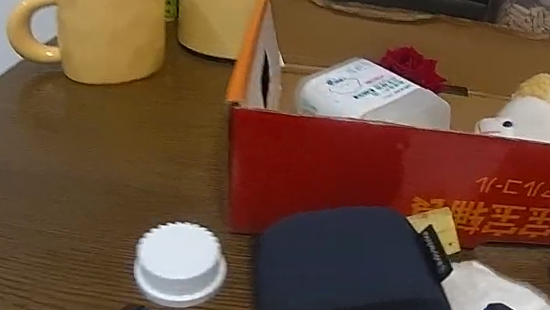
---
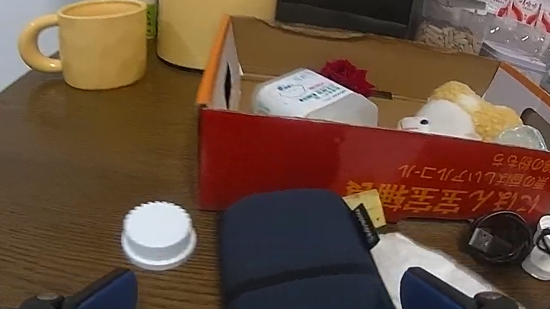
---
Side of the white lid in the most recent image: left.
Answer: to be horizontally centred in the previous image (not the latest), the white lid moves right.
